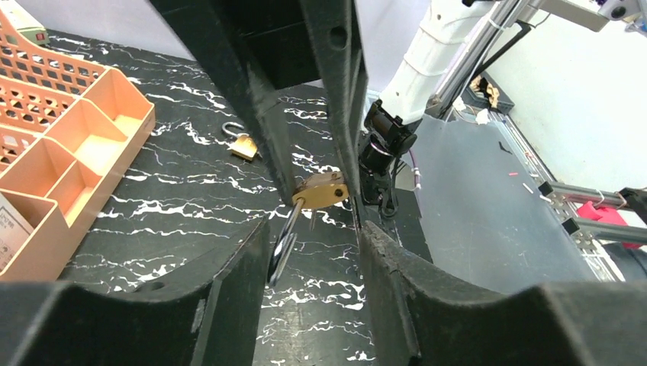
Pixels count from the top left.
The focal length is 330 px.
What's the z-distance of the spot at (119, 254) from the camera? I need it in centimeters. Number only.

40.4

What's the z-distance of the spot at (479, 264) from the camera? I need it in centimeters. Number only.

57.5

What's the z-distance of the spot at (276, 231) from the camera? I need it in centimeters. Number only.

49.5

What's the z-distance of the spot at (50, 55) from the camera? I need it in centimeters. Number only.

47.0

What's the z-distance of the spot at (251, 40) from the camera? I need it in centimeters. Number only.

16.5

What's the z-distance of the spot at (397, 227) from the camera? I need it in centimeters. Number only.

57.2

